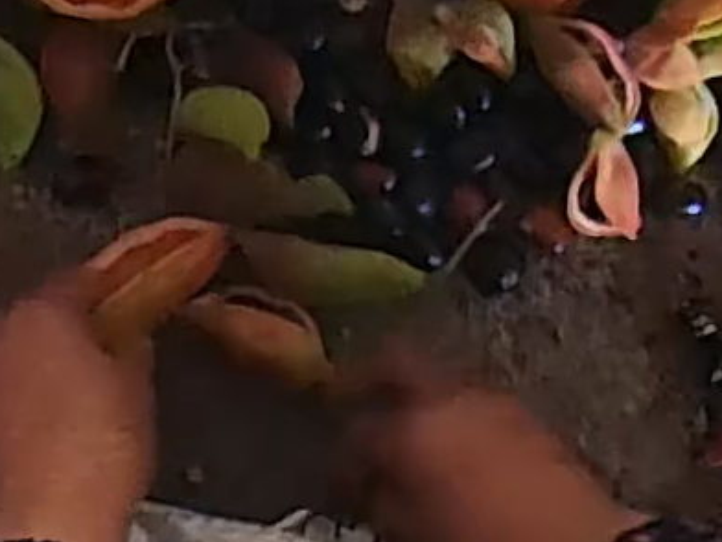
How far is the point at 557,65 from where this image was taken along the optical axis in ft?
1.623

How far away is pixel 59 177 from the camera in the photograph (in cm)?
50.0

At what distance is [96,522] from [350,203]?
0.184 meters

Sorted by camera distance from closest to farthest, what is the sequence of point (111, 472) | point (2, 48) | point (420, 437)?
1. point (111, 472)
2. point (420, 437)
3. point (2, 48)

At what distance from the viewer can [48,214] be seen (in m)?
0.501

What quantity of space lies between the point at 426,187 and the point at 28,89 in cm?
17.3

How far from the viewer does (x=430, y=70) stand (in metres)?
0.508

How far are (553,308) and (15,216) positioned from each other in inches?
9.40

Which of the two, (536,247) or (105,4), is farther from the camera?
(536,247)

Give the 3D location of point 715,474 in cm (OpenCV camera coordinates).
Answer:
(16.1, 9.2, 53.8)

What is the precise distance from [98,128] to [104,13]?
62mm

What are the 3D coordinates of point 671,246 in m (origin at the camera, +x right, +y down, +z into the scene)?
(0.140, -0.011, 0.533)

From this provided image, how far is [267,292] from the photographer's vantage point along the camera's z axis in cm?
50.0

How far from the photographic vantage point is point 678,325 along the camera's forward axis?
1.724 feet

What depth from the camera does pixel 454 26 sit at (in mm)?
495

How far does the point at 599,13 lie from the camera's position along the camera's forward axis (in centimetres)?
49.4

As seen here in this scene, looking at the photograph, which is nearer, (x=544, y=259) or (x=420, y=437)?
(x=420, y=437)

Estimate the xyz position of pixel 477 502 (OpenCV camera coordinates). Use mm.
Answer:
(42, 83, 426)

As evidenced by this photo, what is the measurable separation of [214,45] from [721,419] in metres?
0.276

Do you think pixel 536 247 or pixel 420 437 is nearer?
pixel 420 437

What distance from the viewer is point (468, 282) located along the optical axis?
1.721 feet

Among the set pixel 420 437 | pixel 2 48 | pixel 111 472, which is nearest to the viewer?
pixel 111 472

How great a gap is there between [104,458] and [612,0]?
27.7 cm
